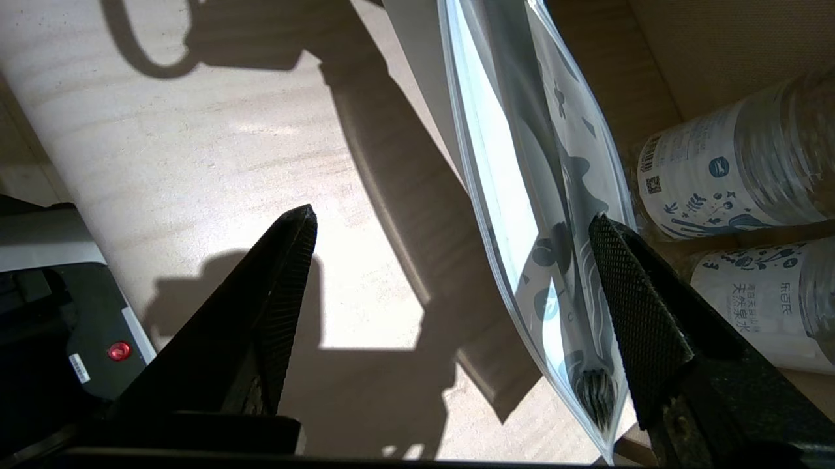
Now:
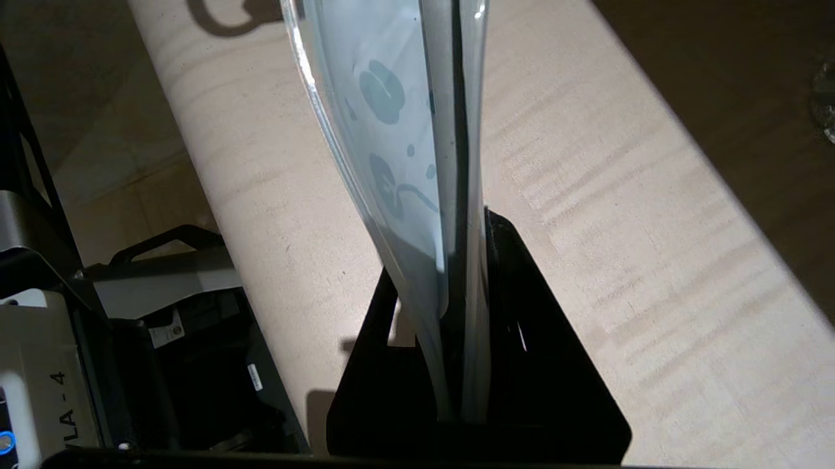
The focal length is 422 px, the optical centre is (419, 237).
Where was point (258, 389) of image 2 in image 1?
[84, 381]
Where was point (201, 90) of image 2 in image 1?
[91, 119]
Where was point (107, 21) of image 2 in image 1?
out of view
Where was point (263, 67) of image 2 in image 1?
[170, 104]
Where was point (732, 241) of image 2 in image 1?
hidden
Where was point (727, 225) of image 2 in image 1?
hidden
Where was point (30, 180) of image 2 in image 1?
out of view
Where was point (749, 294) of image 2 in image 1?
hidden
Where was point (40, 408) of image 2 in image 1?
out of view
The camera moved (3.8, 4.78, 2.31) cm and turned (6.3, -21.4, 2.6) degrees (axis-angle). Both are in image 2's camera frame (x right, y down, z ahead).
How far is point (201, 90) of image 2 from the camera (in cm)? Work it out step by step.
In image 1: (91, 119)
Lens distortion: small
With the camera's turn undone = (91, 119) rotated by (-6.3, 21.4, -2.6) degrees = (295, 193)
Disparity in y = 193 - 90 = 103 px
Pixels from centre = 193 - 237 = -44 px
Depth = (focal length * move down - pixels from centre * move ahead) / disparity = (422 * 4.78 - (-44) * 2.31) / 103 = (2017.16 - (-101.64)) / 103 = 2118.8 / 103 = 20.6 cm
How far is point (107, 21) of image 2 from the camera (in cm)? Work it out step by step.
In image 1: out of view, so can't triangulate
Depth ~ 118.7 cm
